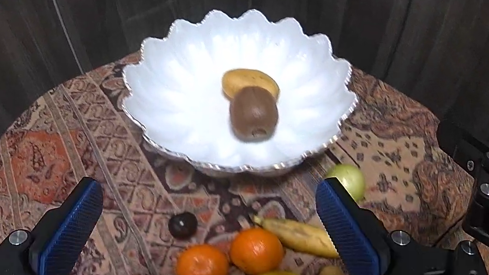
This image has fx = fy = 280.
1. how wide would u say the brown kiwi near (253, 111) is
To grasp the brown kiwi near (253, 111), the gripper must open about 2.1 inches.
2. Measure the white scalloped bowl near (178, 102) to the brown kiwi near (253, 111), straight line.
Between the white scalloped bowl near (178, 102) and the brown kiwi near (253, 111), the distance is 4.6 inches.
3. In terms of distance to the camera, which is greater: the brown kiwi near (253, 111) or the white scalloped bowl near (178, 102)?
In this photo, of the brown kiwi near (253, 111) and the white scalloped bowl near (178, 102), the more distant one is the white scalloped bowl.
